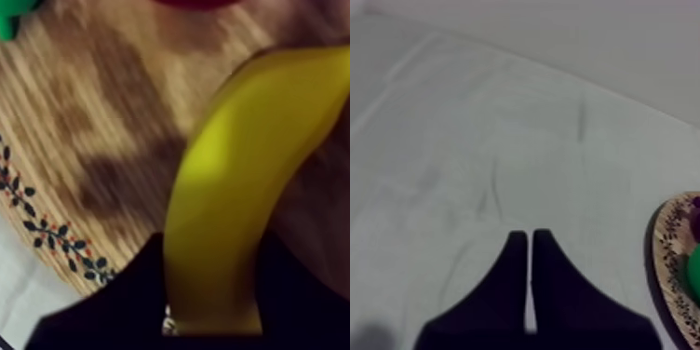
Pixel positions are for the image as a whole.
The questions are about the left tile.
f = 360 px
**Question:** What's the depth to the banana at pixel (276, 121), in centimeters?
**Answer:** 9.9 cm

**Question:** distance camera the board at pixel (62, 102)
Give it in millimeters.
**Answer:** 149 mm

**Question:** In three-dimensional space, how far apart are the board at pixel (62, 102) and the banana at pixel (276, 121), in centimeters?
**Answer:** 9.3 cm

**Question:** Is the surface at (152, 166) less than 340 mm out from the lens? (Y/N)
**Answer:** Y

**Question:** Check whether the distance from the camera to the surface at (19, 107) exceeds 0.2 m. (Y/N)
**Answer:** N

